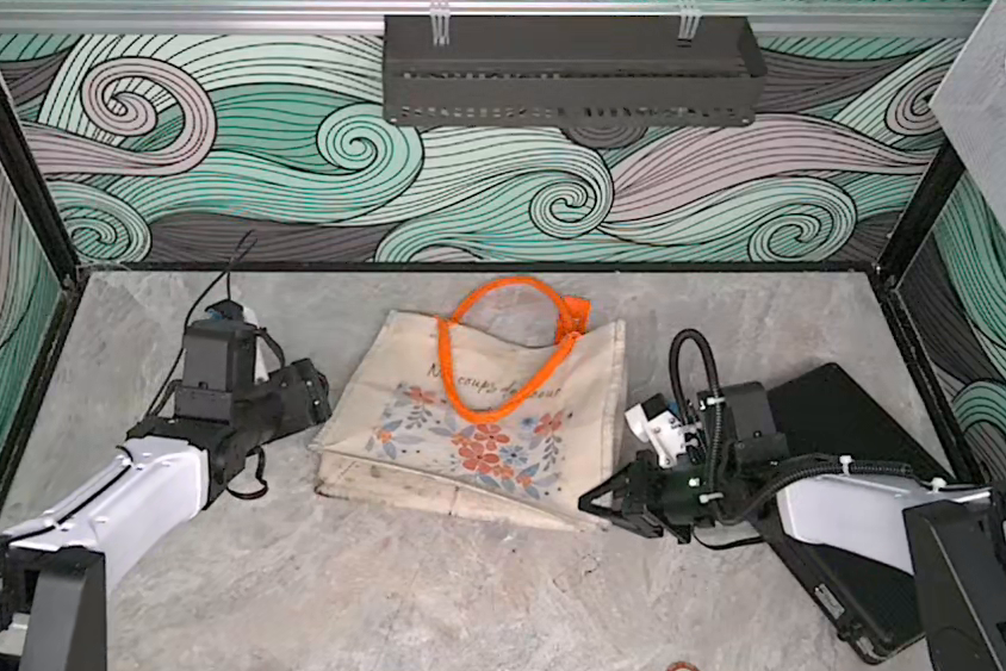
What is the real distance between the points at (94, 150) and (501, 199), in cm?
54.8
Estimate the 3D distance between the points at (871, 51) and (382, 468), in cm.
75.7
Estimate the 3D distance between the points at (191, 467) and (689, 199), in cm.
83.3
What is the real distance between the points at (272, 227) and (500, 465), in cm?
50.6
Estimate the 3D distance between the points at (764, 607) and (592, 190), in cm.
57.6
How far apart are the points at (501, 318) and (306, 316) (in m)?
0.271
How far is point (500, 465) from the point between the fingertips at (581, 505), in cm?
10.4
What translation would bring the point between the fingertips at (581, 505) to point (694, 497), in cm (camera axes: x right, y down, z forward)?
9.1, -2.9, -10.7
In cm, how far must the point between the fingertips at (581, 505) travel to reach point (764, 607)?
21.8
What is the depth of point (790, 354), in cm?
114.1
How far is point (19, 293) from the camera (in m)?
1.160
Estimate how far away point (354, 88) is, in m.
1.069
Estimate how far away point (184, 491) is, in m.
0.633
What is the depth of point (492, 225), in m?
1.231
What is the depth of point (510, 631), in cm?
90.3
